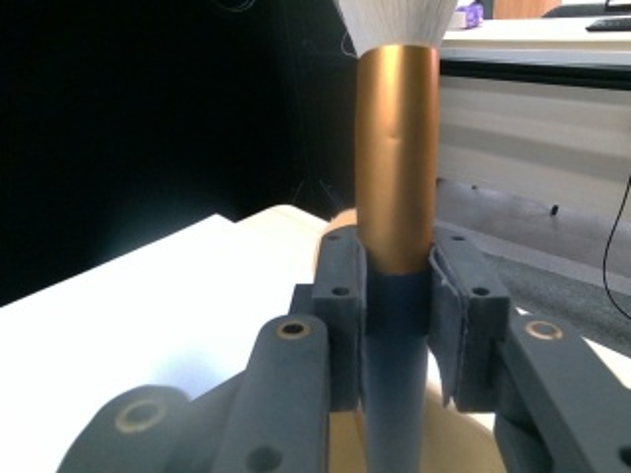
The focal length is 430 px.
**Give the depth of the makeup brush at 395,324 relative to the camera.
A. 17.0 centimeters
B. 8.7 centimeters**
B

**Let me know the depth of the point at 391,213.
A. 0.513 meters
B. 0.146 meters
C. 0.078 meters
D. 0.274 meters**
C

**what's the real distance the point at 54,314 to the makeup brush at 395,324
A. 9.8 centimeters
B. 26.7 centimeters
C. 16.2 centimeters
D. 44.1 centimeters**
D

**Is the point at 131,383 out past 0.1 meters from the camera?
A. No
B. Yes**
B

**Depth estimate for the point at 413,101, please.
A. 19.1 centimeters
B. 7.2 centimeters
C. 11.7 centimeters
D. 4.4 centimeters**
B

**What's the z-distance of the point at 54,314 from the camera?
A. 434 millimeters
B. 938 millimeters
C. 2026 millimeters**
A

